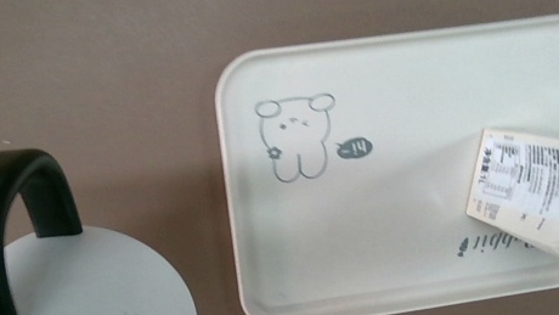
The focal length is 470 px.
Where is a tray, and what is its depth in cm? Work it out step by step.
Position in the image: (353, 136)
Edge pixels: (407, 34), (440, 305)
Size in pixels = √((440 - 407)² + (305 - 34)²) = 273 px
True size ≈ 22.1 cm
Depth = focal length · true size / size in pixels = 470 · 22.1 / 273 = 38.0 cm
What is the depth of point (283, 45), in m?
0.339
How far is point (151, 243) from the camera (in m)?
0.369
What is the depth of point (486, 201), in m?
0.360
